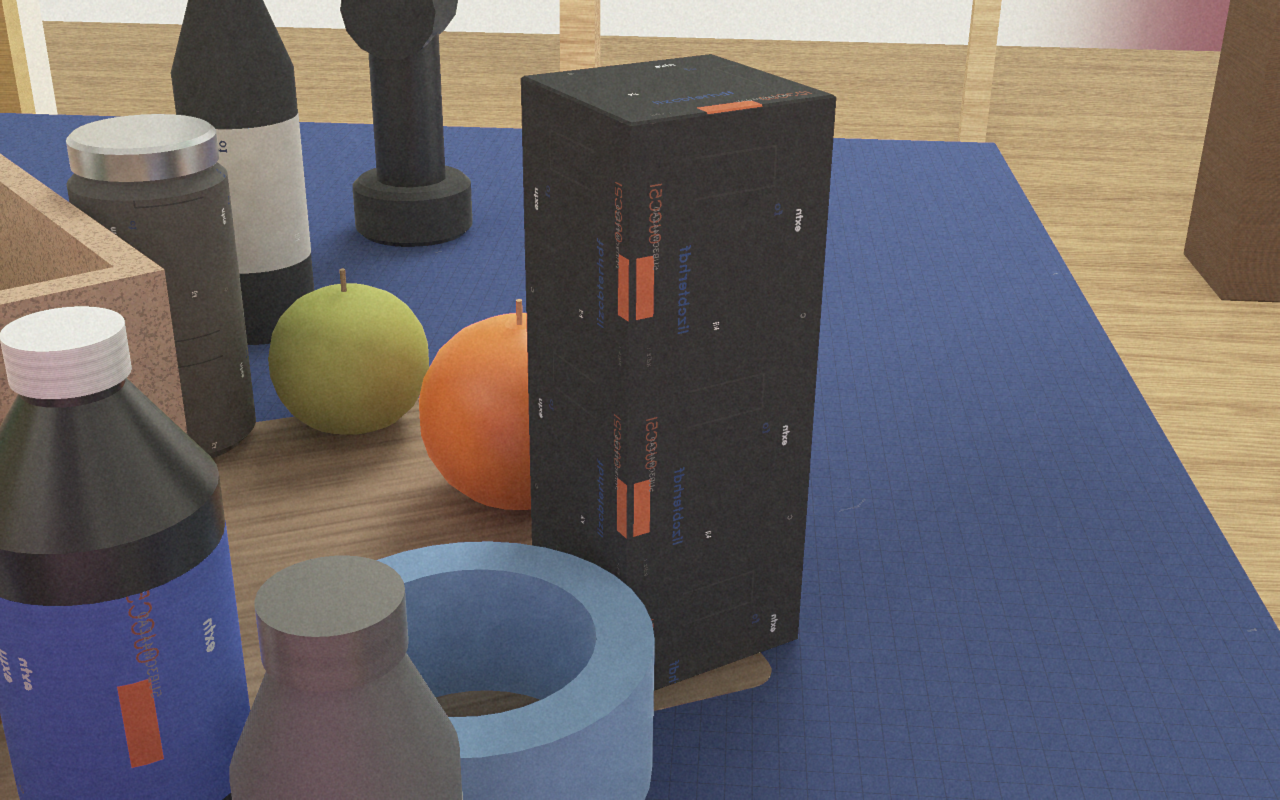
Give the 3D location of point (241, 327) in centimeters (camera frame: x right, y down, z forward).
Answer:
(-17.5, -3.2, 62.2)

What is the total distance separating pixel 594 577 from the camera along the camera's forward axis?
1.497ft

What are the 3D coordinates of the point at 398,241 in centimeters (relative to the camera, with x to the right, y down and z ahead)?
(-15.0, -9.9, 88.3)

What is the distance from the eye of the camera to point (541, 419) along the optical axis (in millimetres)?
485

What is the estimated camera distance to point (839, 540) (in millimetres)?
573

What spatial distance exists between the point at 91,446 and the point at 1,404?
0.15 metres

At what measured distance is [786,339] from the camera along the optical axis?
17.76 inches

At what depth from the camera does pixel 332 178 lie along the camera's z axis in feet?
3.35

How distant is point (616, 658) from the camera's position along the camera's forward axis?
1.367 ft

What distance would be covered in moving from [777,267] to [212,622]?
0.20m

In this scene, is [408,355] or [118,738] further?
[408,355]

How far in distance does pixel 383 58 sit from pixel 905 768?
0.56m

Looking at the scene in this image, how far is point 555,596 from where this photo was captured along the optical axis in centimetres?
45.4

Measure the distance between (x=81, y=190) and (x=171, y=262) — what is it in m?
0.04

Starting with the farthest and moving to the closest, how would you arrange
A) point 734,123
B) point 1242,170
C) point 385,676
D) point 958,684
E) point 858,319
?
1. point 1242,170
2. point 858,319
3. point 958,684
4. point 734,123
5. point 385,676

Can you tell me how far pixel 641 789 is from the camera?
0.43 m

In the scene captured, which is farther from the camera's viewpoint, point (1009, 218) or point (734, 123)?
point (1009, 218)
